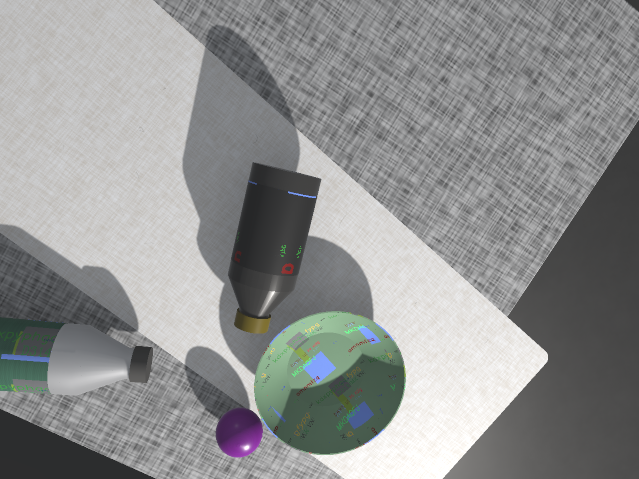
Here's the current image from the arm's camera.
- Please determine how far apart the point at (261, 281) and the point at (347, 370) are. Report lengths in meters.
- 0.145 m.
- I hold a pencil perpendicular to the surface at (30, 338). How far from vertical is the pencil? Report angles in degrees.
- 52°.
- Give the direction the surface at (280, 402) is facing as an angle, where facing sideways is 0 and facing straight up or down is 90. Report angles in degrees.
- 48°.
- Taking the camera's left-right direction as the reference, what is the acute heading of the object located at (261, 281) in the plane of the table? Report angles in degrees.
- 76°.
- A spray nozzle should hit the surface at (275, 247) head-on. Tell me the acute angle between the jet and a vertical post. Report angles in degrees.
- 5°.
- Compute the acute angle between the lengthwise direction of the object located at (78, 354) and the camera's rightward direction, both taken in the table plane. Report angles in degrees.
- 8°.
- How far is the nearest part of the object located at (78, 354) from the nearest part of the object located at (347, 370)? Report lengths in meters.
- 0.090 m.
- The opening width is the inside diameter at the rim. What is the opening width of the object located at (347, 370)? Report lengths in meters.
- 0.135 m.
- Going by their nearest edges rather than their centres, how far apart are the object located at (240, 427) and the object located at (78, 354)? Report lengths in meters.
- 0.075 m.
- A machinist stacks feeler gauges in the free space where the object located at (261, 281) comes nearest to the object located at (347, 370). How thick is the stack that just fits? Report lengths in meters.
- 0.008 m.
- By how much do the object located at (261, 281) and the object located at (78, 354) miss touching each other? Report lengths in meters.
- 0.073 m.
